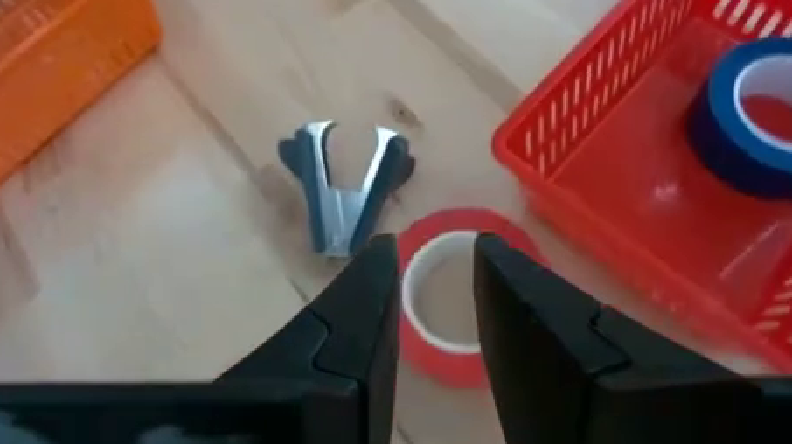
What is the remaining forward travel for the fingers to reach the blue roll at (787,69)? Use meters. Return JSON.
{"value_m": 0.124}

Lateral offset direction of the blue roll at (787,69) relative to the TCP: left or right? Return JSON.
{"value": "right"}

